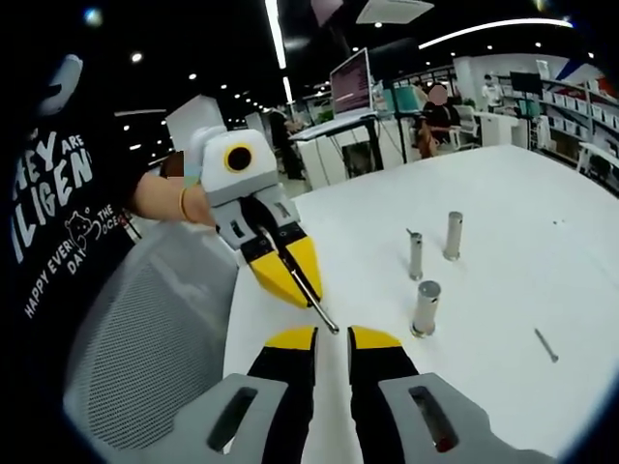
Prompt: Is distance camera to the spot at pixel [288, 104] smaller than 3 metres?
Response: Nope

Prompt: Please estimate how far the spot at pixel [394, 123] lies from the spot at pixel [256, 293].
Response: Roughly 2.107 metres.

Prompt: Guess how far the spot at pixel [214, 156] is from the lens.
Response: About 0.151 metres.

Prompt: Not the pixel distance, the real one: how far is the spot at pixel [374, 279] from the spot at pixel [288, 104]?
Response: Somewhere around 5.250 metres.

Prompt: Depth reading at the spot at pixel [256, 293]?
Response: 0.293 metres or so.

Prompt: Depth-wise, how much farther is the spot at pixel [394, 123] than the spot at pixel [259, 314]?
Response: Around 1.523 metres, I think.

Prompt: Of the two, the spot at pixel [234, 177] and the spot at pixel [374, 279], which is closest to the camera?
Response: Closer: the spot at pixel [234, 177]

